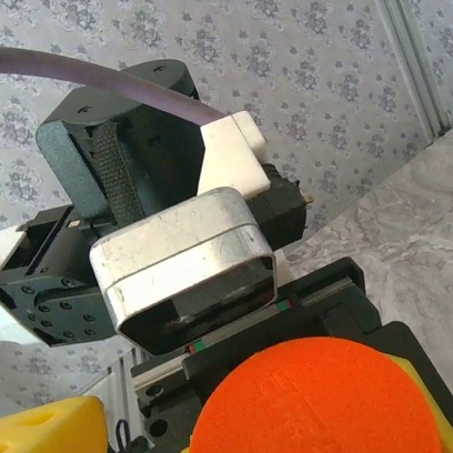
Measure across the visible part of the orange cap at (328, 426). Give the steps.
Real size ≈ 4.5 cm
Edges: (195, 426), (435, 426)
Size in pixels = 435 - 195 = 240 px
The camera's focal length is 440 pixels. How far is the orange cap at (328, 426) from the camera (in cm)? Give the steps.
Distance from the camera = focal length · real size / size in pixels = 440 · 4.5 / 240 = 8.2 cm
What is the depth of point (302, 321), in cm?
15.5
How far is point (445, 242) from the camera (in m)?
0.629
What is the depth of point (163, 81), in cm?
17.8
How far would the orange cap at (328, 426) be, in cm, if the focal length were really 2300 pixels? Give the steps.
Distance from the camera = focal length · real size / size in pixels = 2300 · 4.5 / 240 = 43.1 cm
